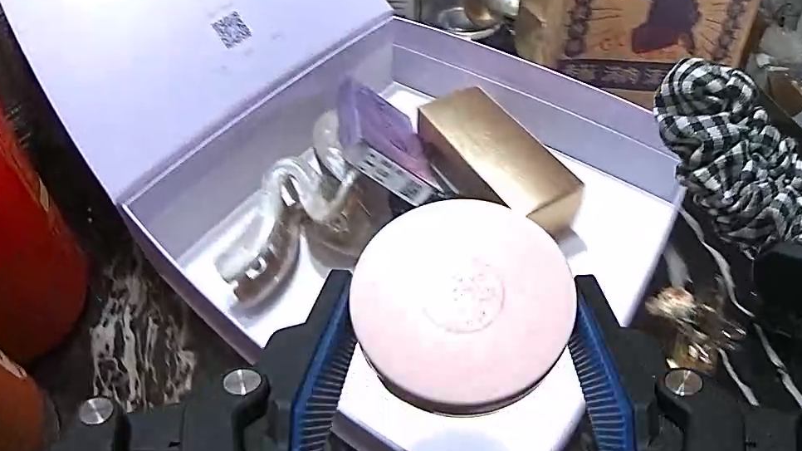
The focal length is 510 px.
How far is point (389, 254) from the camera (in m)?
0.111
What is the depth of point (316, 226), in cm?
25.3
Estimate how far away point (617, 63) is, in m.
0.328
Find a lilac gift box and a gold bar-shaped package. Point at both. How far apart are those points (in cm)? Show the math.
Lilac gift box: pixel (189, 18), depth ≈ 25.6 cm
Gold bar-shaped package: pixel (480, 149), depth ≈ 27.2 cm
Gap across the image ≈ 18.1 cm
Depth gap = 27.2 − 25.6 = 1.6 cm
Distance = √(gap across the image² + depth gap²) = √(18.1² + 1.6²) = 18.2 cm
